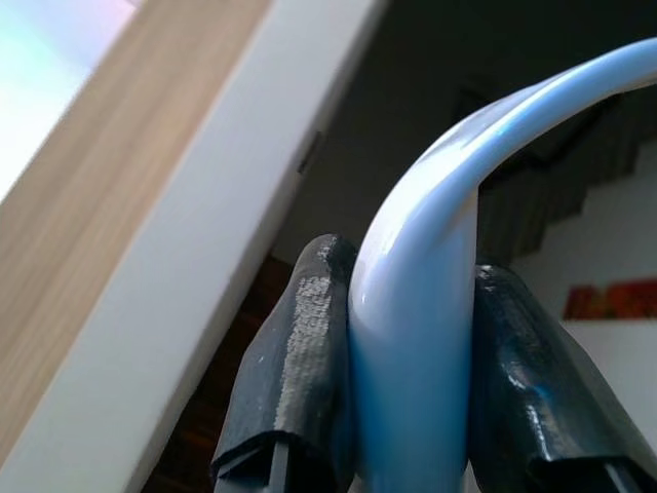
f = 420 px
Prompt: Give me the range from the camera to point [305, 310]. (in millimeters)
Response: 62 mm

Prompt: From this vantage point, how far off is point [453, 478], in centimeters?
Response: 6.6 cm

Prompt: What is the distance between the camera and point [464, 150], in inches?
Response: 2.4 in

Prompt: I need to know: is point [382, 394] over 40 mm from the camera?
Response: yes

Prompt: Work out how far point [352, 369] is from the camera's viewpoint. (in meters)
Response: 0.064 m

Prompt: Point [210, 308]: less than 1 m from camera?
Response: yes

